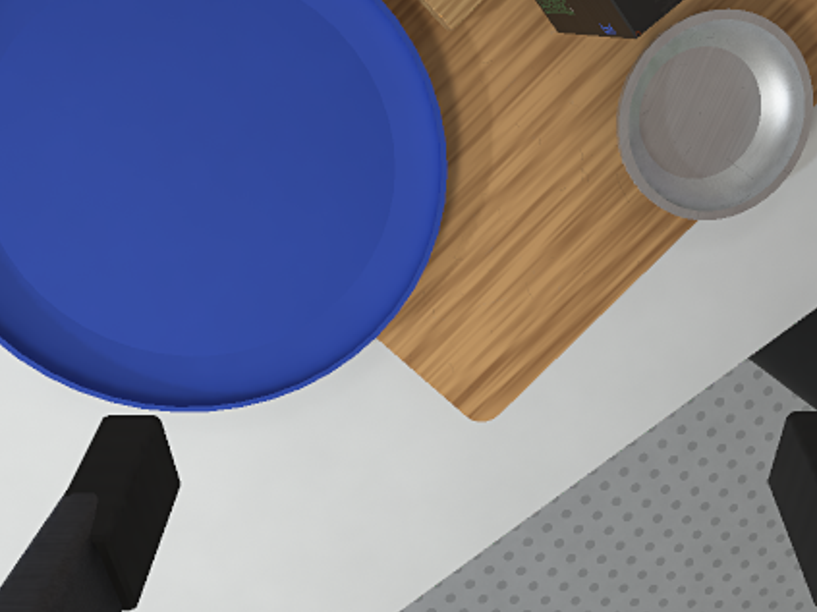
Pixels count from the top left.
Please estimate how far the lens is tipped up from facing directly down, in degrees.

22°.

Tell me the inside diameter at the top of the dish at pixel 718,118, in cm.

9 cm.

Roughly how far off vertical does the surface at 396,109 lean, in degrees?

74°.

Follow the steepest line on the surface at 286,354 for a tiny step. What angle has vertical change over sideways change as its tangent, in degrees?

19°.

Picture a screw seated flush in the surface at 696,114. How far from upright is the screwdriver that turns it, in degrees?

0°.

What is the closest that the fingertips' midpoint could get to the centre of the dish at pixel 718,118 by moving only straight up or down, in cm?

18 cm.

